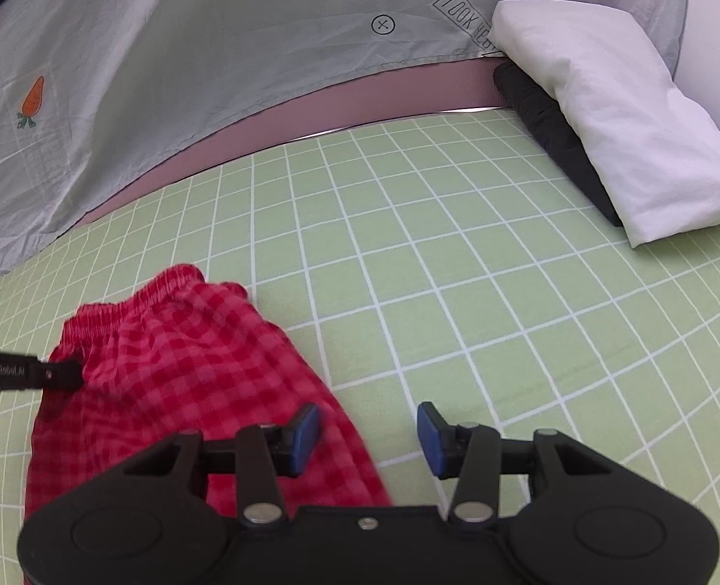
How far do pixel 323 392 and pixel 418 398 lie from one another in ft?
0.173

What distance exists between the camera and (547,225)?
24.5 centimetres

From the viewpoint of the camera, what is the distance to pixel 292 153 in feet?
1.196

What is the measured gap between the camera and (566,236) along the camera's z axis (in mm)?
236

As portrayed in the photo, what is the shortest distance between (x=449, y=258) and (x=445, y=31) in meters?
0.318

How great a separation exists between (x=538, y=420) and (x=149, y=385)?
0.625 feet

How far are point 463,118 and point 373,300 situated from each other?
295mm

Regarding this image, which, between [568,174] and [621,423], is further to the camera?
[568,174]

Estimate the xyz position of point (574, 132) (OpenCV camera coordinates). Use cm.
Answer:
(19.8, -15.4, 27.0)

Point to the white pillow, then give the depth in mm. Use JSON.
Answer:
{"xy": [619, 130], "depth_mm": 209}

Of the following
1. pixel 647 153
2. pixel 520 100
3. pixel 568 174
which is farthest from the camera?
pixel 520 100

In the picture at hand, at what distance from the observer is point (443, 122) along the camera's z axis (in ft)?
1.237

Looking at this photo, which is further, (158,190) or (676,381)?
(158,190)

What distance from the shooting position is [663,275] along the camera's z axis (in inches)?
7.87

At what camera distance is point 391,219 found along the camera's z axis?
0.267 m

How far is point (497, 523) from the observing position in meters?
0.049

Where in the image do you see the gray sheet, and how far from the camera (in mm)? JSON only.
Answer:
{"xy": [170, 58], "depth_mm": 291}

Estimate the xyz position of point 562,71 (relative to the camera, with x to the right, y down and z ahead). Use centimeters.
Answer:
(17.9, -20.6, 24.4)

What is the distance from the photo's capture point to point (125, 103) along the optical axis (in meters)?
0.301
